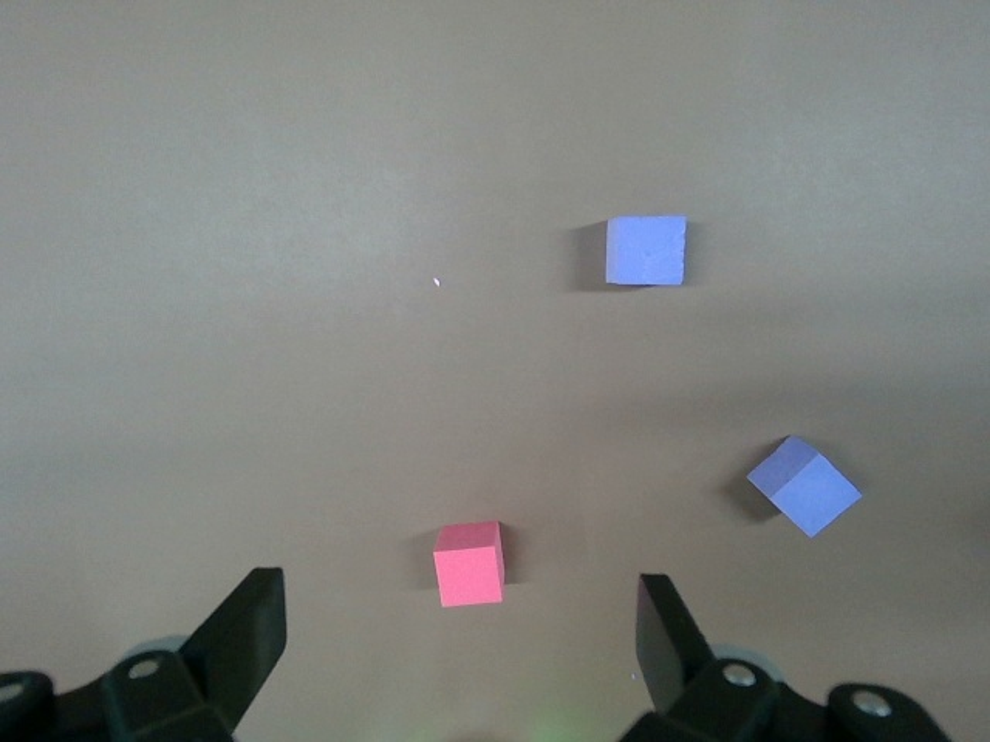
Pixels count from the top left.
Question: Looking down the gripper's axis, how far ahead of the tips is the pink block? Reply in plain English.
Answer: Close to 40.0 cm.

